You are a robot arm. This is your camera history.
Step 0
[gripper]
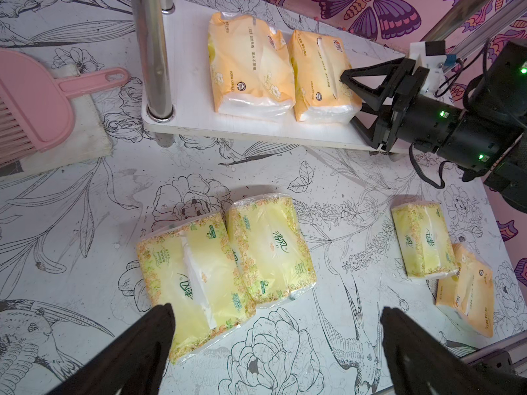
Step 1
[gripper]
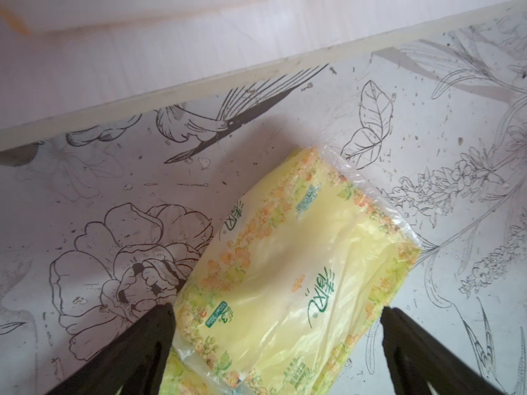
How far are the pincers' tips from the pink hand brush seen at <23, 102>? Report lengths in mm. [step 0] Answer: approximately 365 mm
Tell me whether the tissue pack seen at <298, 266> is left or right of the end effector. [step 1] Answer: right
